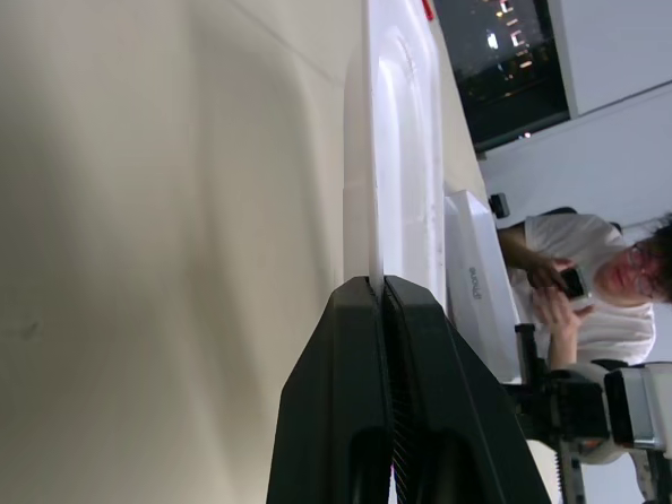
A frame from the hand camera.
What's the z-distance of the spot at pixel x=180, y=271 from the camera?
15.3 centimetres

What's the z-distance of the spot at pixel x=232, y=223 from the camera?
18.4 centimetres

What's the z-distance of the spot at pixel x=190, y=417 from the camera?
14.0 centimetres

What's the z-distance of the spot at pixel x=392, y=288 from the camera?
8.5 centimetres

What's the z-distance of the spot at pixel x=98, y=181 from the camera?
13.4 centimetres

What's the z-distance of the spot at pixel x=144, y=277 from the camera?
13.9 centimetres

